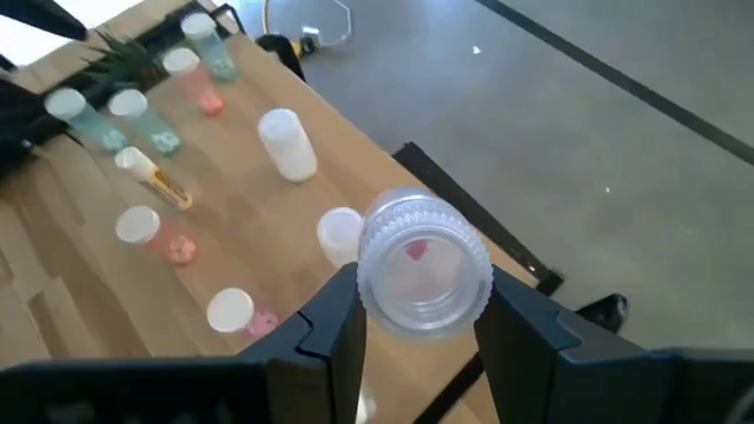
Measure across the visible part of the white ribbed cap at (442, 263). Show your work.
Physical size ≈ 3.0 cm
Edges: (359, 260), (491, 266)
Size in pixels = sqrt((491 - 359)^2 + (266 - 260)^2) = 132 px
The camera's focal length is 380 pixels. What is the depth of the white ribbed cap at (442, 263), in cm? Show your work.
Depth = focal length * physical size / size in pixels = 380 * 3.0 / 132 = 8.6 cm
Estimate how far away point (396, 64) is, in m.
1.68
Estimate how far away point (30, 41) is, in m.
0.64
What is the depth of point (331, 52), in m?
1.74
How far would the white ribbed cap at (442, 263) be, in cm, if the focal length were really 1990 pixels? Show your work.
Depth = focal length * physical size / size in pixels = 1990 * 3.0 / 132 = 45.2 cm
